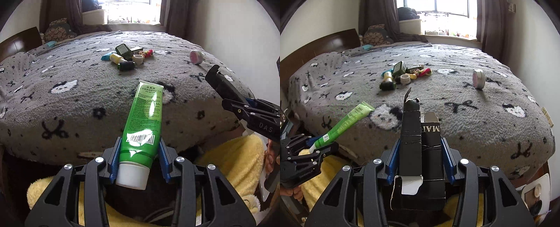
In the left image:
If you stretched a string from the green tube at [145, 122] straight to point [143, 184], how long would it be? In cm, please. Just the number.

6.7

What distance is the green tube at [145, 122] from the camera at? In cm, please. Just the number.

12.1

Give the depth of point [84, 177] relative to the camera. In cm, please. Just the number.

6.0

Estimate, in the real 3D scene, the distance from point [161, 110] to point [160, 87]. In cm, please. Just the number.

4.7

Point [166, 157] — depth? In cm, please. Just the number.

8.1

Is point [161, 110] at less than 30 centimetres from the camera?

Yes.

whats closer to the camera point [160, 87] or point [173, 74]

point [160, 87]

